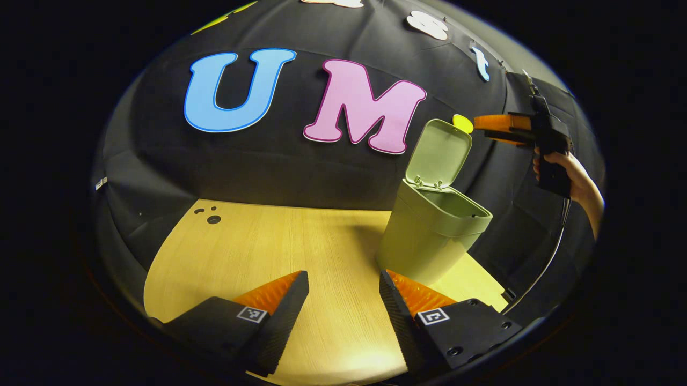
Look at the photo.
**ok so pixel (389, 99) and pixel (437, 142), which one is further away from the camera in this shot**
pixel (389, 99)

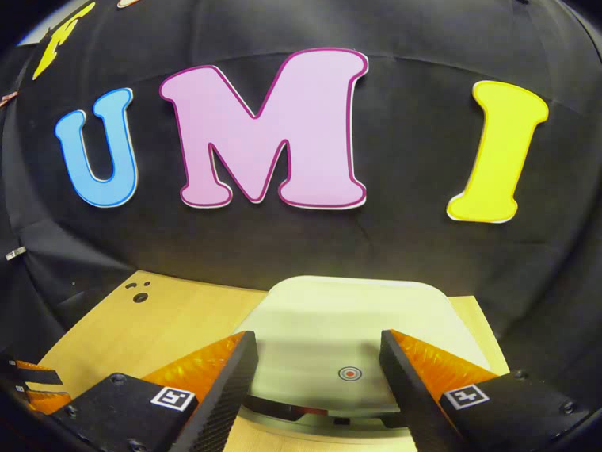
**ok so pixel (426, 354) and pixel (333, 97), which one is further away from the camera in this shot**
pixel (333, 97)

